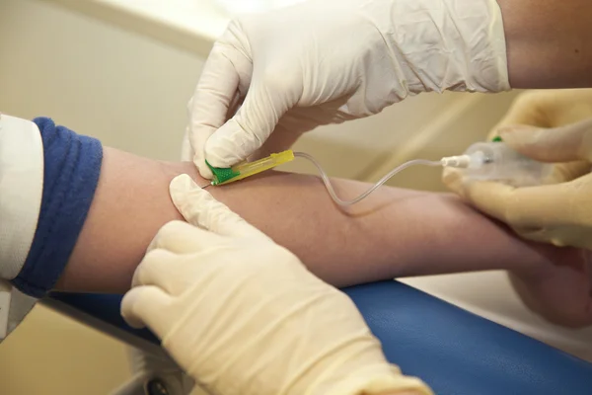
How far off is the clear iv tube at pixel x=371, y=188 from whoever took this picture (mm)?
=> It's roughly 655 millimetres from the lens.
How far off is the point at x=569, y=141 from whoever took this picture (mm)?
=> It's roughly 682 millimetres from the lens.
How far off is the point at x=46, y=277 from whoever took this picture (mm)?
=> It's roughly 535 millimetres from the lens.
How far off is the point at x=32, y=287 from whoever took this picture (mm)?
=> It's roughly 538 millimetres from the lens.
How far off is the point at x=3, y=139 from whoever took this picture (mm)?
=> It's roughly 520 millimetres from the lens.
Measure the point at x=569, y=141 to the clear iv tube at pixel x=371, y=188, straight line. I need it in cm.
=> Just about 17.4 centimetres.
